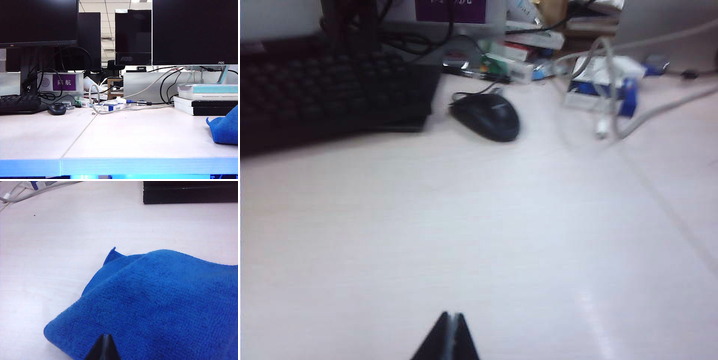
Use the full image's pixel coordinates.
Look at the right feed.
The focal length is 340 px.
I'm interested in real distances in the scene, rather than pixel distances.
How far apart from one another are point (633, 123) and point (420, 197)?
30.8cm

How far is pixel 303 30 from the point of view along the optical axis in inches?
21.27

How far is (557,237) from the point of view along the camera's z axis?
28.8 centimetres

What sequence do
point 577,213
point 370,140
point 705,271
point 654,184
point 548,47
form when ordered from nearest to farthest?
point 705,271
point 577,213
point 654,184
point 370,140
point 548,47

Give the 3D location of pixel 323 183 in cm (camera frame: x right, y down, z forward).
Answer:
(-15.9, 0.2, 33.5)

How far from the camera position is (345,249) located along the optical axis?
0.889ft

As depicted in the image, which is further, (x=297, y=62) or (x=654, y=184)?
(x=297, y=62)

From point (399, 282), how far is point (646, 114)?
40.8 cm

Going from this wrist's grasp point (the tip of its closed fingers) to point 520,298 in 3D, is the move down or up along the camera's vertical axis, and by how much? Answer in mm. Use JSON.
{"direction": "down", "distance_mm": 45}

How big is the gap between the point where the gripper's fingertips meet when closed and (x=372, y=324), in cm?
15.3

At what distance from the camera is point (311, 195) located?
12.55 inches

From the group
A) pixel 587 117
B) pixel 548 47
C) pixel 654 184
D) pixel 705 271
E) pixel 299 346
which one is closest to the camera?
pixel 299 346

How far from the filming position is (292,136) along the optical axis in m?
0.361

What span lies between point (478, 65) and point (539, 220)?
14.72 inches

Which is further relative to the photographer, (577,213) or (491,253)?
(577,213)

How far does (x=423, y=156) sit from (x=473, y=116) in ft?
0.267

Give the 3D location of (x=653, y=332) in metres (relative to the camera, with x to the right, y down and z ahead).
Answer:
(0.110, 0.099, 0.224)

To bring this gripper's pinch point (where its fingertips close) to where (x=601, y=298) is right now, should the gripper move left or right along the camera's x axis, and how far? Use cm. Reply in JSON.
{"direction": "right", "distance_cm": 9.2}

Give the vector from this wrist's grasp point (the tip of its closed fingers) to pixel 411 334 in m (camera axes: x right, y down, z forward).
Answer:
(-0.038, 0.060, 0.123)

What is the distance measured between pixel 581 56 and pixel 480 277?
0.494 meters

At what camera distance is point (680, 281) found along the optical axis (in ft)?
0.842

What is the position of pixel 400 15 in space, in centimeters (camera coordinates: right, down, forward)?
(-13.2, -25.6, 53.1)

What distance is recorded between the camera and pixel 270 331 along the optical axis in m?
0.216

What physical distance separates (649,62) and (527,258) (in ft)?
1.715

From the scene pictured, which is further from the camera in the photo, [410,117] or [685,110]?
[685,110]

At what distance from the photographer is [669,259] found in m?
0.273

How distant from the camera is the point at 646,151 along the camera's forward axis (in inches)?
15.93
